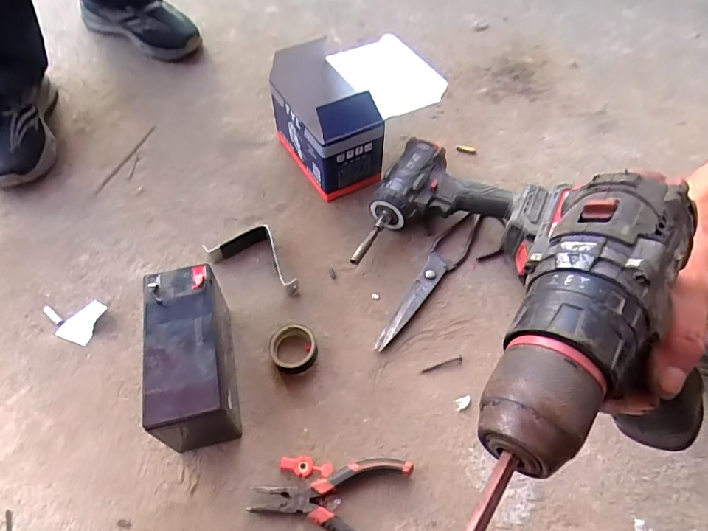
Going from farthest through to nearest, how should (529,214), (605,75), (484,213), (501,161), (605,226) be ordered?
(605,75), (501,161), (484,213), (529,214), (605,226)

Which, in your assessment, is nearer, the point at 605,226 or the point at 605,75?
the point at 605,226

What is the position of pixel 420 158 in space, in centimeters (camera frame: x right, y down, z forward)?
(8.1, -13.1, 54.7)

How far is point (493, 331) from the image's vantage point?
491mm

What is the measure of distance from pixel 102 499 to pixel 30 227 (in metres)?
0.346

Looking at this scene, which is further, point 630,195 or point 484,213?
point 484,213

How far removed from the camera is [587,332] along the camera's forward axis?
0.543 ft

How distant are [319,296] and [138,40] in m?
0.524

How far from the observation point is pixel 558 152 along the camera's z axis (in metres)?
0.623

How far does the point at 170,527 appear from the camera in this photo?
0.390m

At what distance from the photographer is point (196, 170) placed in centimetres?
61.5

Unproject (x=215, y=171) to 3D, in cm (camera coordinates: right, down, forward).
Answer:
(-19.0, -12.9, 60.9)

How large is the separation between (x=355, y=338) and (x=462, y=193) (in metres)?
0.217

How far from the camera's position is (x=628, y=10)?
2.445 feet

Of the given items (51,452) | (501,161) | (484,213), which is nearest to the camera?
(51,452)

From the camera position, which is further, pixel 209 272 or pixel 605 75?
pixel 605 75

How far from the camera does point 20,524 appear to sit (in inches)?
15.05

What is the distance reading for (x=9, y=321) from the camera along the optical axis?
0.481 metres

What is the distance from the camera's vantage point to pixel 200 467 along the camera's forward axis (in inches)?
16.28

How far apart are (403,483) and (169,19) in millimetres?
721

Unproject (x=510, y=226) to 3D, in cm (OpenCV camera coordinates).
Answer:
(17.7, -4.5, 50.2)

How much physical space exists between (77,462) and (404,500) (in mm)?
307

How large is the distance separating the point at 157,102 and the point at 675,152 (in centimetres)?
75.7
